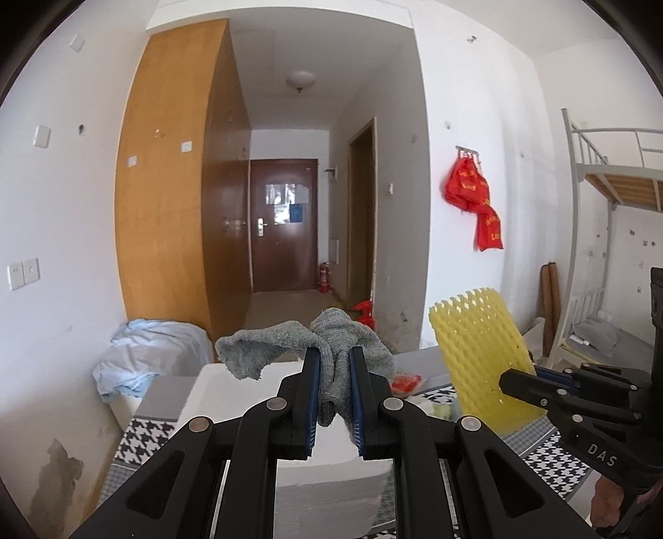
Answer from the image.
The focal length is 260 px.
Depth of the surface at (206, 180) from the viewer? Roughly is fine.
1.2 m
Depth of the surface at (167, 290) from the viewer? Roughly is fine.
1.2 m
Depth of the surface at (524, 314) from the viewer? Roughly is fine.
1.8 m
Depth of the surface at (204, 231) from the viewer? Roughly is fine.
1.3 m
